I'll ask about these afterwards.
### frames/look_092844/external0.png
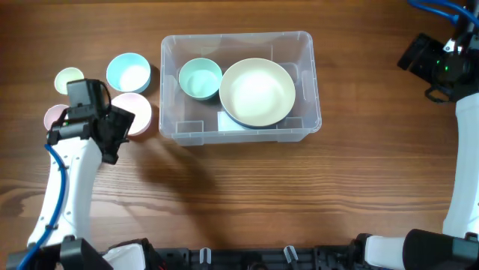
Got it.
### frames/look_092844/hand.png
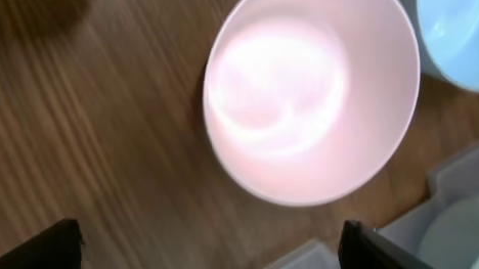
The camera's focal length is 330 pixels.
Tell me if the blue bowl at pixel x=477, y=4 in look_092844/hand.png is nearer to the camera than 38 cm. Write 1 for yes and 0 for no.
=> 1
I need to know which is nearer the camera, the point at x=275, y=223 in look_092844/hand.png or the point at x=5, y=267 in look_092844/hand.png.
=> The point at x=5, y=267 in look_092844/hand.png
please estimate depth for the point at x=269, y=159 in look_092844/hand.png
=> 20.7 cm
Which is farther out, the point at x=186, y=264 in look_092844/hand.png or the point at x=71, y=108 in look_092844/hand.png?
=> The point at x=186, y=264 in look_092844/hand.png
